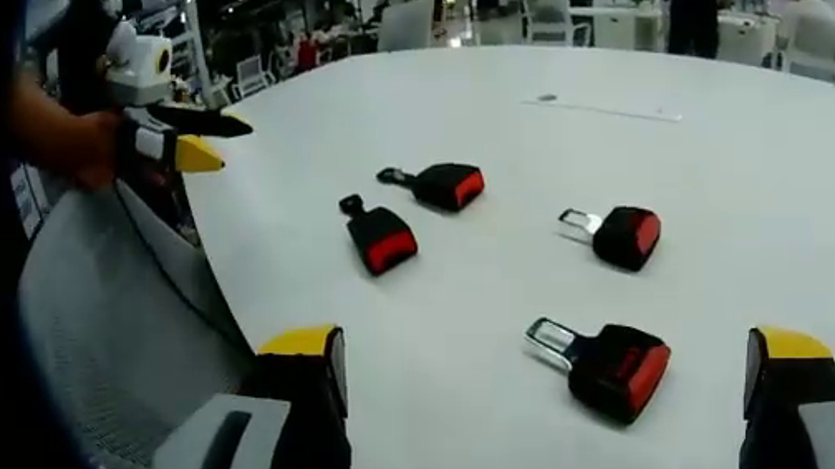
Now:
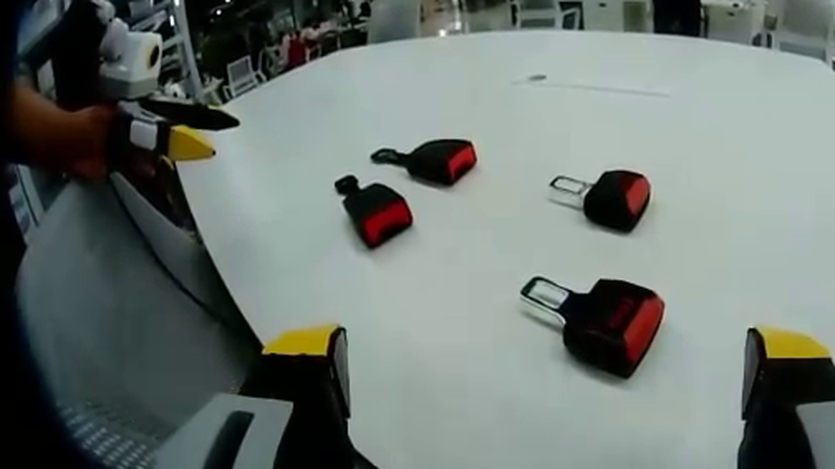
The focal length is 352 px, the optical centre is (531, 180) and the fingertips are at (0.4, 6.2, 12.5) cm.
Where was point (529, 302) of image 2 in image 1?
[534, 343]
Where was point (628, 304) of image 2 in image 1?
[635, 353]
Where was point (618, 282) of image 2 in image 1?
[625, 328]
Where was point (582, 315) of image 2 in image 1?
[589, 363]
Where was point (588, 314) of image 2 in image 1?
[596, 363]
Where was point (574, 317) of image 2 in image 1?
[579, 362]
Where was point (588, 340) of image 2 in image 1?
[593, 387]
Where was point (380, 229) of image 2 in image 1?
[384, 256]
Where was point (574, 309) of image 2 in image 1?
[579, 353]
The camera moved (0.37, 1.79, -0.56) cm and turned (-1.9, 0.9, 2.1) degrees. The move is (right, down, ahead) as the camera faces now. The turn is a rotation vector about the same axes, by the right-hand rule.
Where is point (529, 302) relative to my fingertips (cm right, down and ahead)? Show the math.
Match in image 1: (534, 343)
Lens distortion: too large to triangulate
Depth by eye ≈ 21.9 cm
Right of the camera ≈ -0.1 cm
Down from the camera ≈ 7.9 cm
From the fingertips = (right, down, depth) - fingertips = (-0.1, 7.9, 21.9) - (0.4, 6.2, 12.5) = (-0.5, 1.7, 9.4) cm
Is that point where the fingertips would close? no
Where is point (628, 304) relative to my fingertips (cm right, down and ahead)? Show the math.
Match in image 1: (635, 353)
Lens distortion: too large to triangulate
Depth by eye ≈ 18.5 cm
Right of the camera ≈ 5.5 cm
Down from the camera ≈ 7.0 cm
From the fingertips = (right, down, depth) - fingertips = (5.5, 7.0, 18.5) - (0.4, 6.2, 12.5) = (5.1, 0.8, 6.0) cm
Is that point where the fingertips would close? no
